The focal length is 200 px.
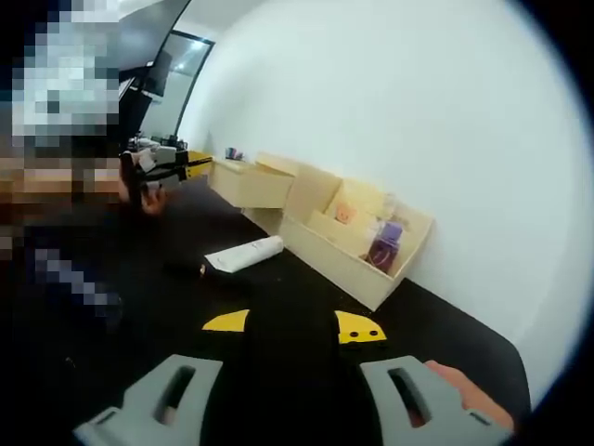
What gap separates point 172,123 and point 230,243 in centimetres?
259.8

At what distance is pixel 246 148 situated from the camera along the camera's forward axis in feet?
2.724

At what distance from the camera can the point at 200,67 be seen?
5.790 ft

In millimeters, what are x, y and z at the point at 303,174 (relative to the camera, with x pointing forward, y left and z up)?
(335, -15, 83)

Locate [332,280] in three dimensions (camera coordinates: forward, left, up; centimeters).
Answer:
(27.4, -5.5, -8.4)

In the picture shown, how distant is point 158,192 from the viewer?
246mm

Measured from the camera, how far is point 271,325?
0.162 m

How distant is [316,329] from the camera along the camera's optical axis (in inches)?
6.82

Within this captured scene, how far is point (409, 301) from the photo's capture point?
0.277 meters

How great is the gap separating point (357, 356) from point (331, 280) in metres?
0.216

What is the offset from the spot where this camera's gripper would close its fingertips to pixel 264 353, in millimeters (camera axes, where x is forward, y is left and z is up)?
(0, 36, -48)

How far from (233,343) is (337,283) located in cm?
22.1

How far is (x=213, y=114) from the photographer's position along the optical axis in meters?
1.179

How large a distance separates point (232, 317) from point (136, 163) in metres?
0.271

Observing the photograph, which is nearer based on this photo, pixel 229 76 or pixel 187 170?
pixel 187 170

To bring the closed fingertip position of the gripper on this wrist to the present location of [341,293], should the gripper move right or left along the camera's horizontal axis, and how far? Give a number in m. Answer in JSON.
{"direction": "right", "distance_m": 0.052}

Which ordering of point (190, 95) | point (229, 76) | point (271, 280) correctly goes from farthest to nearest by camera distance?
point (190, 95) → point (229, 76) → point (271, 280)

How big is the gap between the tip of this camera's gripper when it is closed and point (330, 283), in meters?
0.150

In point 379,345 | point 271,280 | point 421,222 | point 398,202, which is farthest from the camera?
point 398,202

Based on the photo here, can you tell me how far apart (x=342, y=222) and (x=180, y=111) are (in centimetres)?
265.4

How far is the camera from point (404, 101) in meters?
0.370

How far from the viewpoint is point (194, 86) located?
1.815 meters

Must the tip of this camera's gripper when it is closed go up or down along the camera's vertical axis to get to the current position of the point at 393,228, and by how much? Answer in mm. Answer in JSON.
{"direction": "up", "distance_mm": 47}

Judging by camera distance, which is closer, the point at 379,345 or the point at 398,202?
the point at 379,345

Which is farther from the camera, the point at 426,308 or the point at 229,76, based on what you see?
the point at 229,76

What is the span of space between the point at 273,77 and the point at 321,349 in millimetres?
976

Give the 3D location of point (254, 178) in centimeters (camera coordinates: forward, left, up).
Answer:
(28.1, 5.9, 6.4)
